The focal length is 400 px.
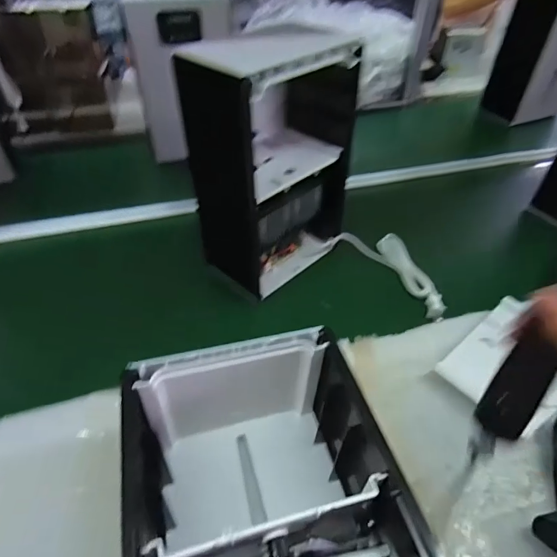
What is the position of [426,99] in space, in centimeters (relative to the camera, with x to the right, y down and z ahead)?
(50.6, -61.3, 136.7)

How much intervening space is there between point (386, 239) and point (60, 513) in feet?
2.06

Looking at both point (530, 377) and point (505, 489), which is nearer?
point (530, 377)

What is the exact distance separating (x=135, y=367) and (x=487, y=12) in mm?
2067

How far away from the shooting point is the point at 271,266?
2.291 ft

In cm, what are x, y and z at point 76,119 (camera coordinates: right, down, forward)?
(-59.9, -47.1, 118.5)

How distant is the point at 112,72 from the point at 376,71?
0.79 metres

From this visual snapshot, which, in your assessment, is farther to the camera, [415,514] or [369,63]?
[369,63]

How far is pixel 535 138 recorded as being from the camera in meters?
1.24

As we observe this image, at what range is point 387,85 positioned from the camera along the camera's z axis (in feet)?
4.07

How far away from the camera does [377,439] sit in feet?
1.11

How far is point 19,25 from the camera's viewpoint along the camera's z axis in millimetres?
1056

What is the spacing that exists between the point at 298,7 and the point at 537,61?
711 millimetres

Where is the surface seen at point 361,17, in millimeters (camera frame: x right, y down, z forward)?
(264, -825, 1262)

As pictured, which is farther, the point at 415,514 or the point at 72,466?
the point at 72,466

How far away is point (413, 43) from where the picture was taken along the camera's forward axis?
1237 mm

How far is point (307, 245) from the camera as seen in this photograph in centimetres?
72.9

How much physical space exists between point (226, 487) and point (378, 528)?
0.17 metres

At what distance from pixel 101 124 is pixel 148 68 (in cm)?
42.9

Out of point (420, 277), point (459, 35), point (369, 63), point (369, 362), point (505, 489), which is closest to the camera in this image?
point (505, 489)

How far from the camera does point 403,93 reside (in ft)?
4.41

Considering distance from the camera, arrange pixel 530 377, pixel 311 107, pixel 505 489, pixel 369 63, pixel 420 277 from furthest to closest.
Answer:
pixel 369 63
pixel 420 277
pixel 311 107
pixel 505 489
pixel 530 377

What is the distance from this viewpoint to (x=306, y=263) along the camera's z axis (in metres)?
0.71
